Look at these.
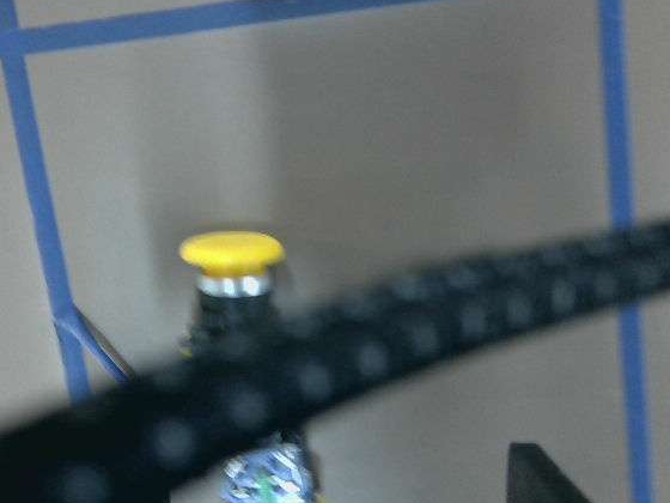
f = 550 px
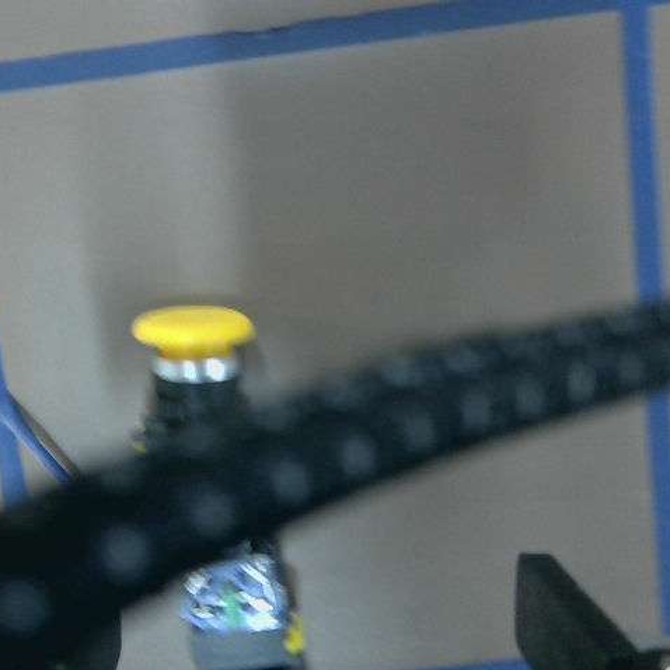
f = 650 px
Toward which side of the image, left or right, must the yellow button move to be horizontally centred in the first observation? right
